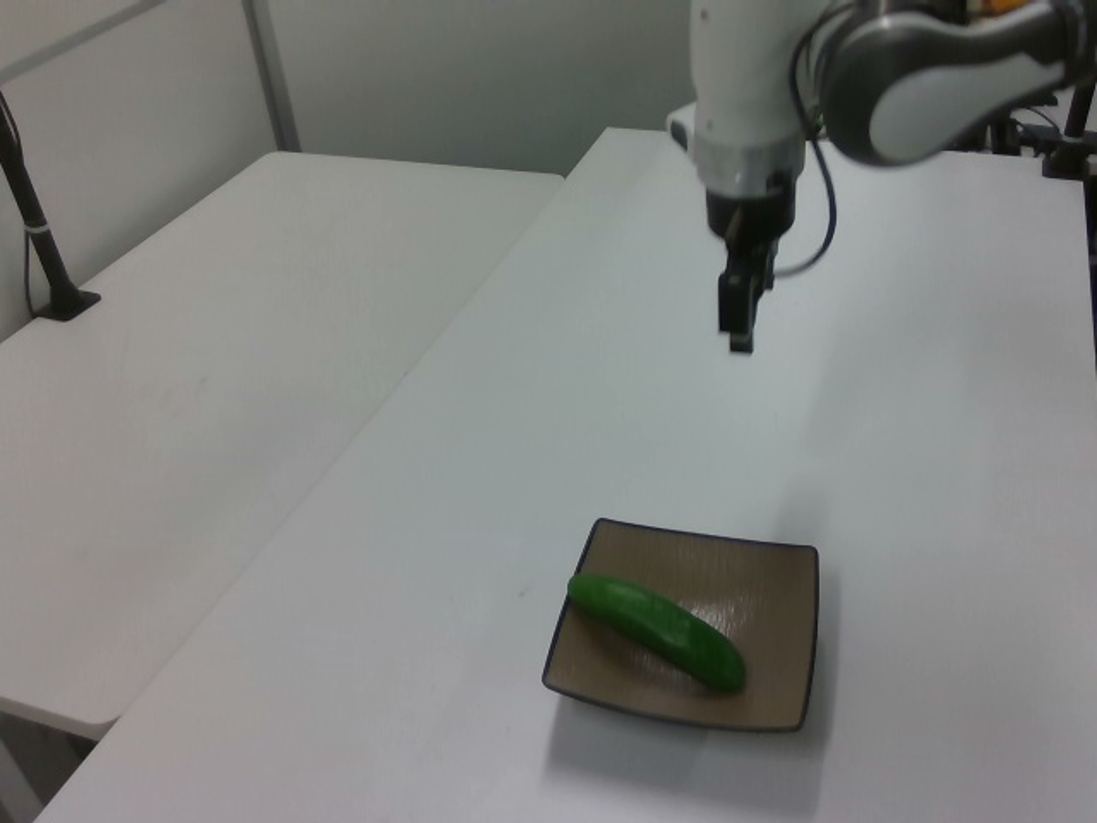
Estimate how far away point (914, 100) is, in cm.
69.2
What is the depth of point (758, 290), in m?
0.917
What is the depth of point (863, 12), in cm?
72.8
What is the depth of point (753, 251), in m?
0.892
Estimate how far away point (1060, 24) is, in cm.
68.4
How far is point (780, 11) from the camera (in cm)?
73.8
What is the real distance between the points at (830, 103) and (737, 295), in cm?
20.5
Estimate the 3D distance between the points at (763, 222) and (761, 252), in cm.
5.0
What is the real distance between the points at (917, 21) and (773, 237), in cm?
21.9
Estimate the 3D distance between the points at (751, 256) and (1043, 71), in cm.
26.6
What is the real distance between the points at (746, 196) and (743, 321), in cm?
10.6
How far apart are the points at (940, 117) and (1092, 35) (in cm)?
11.0
